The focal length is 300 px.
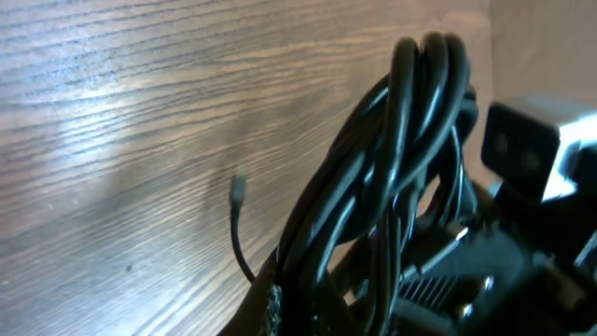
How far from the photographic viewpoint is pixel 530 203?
0.507ft

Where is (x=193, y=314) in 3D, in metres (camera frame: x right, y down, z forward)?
(-0.091, 0.124, 0.257)

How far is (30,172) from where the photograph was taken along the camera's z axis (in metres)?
0.180

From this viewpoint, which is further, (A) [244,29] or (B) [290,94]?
(B) [290,94]

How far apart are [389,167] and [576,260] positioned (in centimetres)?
13.3

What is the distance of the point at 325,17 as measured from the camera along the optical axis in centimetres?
33.4

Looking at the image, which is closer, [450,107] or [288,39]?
[450,107]

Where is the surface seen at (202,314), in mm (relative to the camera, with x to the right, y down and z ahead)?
(-84, 127, 263)

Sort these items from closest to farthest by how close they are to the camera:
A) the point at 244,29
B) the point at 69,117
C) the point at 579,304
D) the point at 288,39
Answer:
the point at 579,304, the point at 69,117, the point at 244,29, the point at 288,39

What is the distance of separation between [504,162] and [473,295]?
0.070m

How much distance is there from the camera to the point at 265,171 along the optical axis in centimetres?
29.6

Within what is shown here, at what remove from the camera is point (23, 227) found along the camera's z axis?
0.591ft

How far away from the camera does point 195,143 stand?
247mm

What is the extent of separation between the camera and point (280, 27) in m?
0.295

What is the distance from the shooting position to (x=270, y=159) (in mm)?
300

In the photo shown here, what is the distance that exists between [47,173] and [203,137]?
0.345 feet

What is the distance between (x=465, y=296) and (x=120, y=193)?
0.222 meters
